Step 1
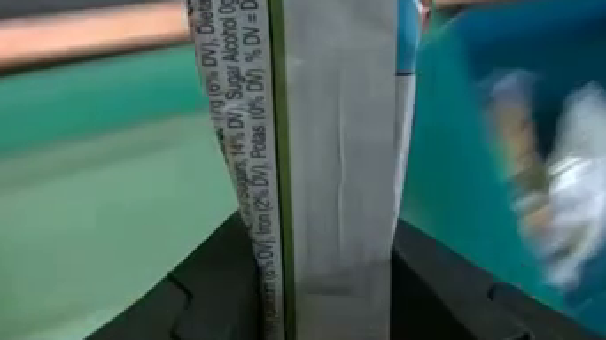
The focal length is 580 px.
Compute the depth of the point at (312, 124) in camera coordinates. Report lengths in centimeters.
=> 7.4 cm.
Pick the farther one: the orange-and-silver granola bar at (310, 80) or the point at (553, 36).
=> The point at (553, 36).
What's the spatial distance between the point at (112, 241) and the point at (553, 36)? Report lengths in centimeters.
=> 33.2 cm.
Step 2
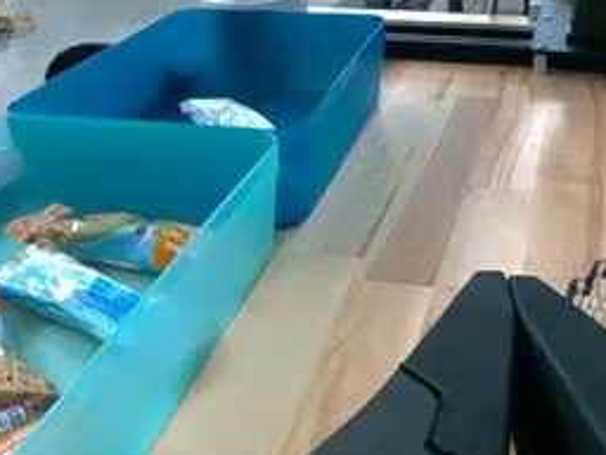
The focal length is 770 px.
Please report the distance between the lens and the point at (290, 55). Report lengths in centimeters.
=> 67.7 cm.
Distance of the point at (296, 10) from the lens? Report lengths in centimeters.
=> 68.0 cm.
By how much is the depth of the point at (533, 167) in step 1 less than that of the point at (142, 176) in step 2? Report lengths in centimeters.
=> 10.0 cm.
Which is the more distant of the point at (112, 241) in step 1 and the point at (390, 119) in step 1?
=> The point at (112, 241) in step 1.
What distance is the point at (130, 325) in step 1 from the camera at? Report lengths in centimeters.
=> 6.2 cm.
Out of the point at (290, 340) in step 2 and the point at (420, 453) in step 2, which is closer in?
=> The point at (420, 453) in step 2.
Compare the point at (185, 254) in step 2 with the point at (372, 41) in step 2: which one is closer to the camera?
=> The point at (185, 254) in step 2.
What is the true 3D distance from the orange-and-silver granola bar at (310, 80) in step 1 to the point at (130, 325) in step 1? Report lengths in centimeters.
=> 3.5 cm.
